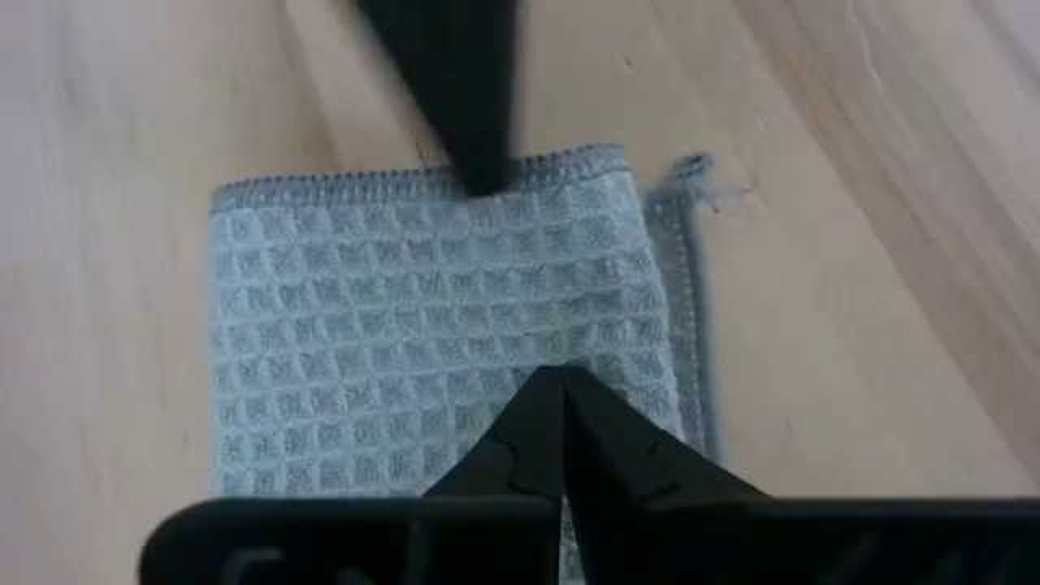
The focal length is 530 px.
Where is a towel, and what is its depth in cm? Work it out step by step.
Location: (402, 291)
Edge pixels: (211, 349), (702, 300)
Apparent size = √((702 − 211)² + (349 − 300)²) = 493 px
True size ≈ 12.2 cm
Distance from the camera = focal length × true size / apparent size = 530 × 12.2 / 493 = 13.1 cm
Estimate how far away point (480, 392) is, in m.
0.12
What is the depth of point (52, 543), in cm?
13.3
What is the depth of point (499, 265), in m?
0.13
